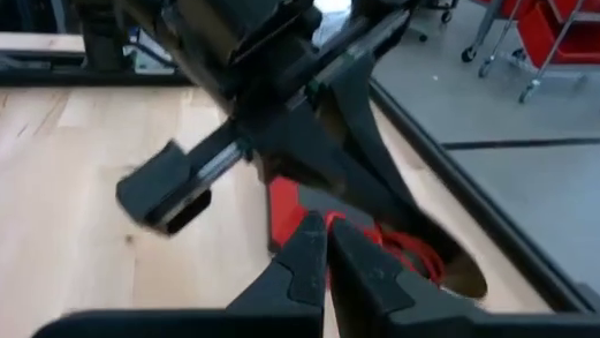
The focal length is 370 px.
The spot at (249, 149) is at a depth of 6.8 in.
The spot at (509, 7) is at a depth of 109.9 in.
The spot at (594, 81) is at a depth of 124.2 in.
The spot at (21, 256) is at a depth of 10.6 in.
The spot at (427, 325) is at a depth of 1.9 in.
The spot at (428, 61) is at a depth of 117.3 in.
